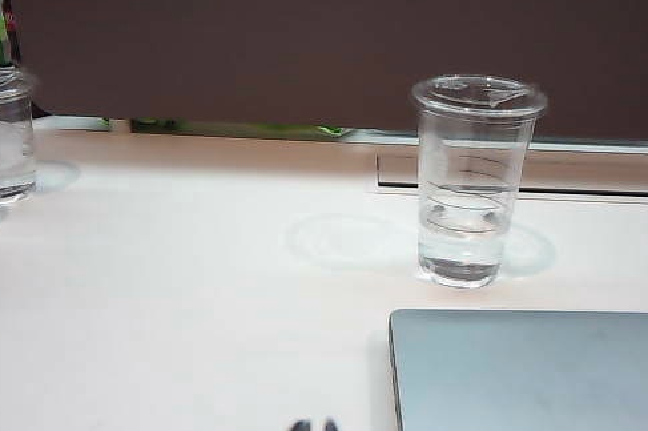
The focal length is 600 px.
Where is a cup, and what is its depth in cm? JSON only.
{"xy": [477, 119], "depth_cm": 39.2}
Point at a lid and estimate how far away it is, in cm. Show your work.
Position in the image: (462, 96)
Endpoints: (411, 92), (547, 103)
Span in the image = sqrt((547 - 411)**2 + (103 - 92)**2) = 136 px
Actual span ~ 9.2 cm
Depth = focal length * actual span / span in the image = 600 * 9.2 / 136 = 40.6 cm
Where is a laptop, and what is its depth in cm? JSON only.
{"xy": [639, 415], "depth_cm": 31.8}
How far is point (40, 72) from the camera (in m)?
0.71
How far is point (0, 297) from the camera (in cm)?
41.9
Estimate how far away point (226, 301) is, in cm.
42.8
